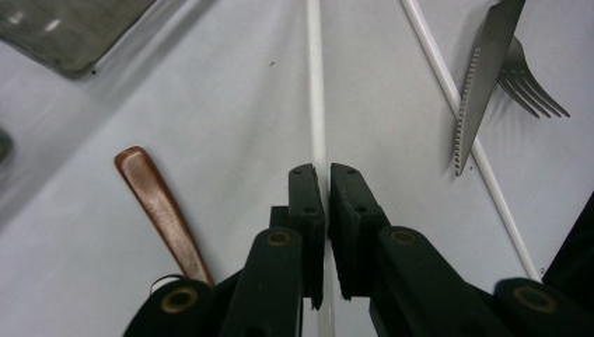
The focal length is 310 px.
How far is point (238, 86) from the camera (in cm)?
16.3
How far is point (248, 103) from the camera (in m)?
0.16
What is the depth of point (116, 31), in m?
0.15
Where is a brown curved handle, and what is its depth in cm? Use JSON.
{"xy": [135, 164], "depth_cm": 14.7}
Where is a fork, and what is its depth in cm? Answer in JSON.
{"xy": [516, 80], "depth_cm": 17.2}
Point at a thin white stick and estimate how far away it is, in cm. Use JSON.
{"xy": [506, 216], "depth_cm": 17.1}
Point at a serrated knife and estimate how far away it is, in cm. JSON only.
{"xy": [496, 34], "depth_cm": 16.9}
